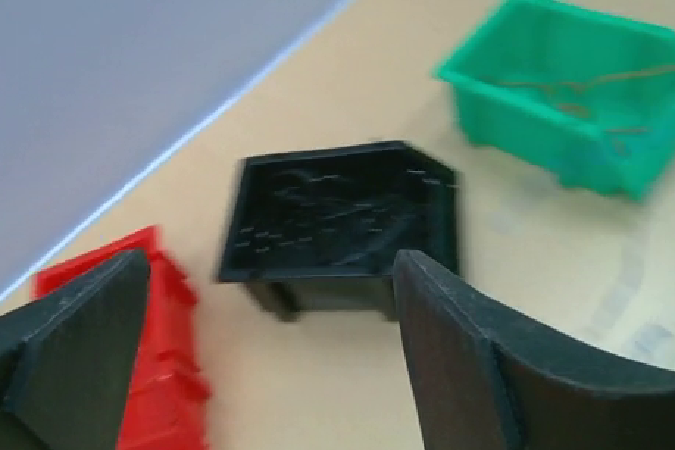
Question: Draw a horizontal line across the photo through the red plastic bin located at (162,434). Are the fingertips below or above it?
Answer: above

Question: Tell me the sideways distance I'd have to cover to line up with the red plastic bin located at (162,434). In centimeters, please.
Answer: left: 8.6cm

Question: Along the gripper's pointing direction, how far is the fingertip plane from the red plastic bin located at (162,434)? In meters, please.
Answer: 0.043m

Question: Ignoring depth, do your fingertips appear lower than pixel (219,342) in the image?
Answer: no

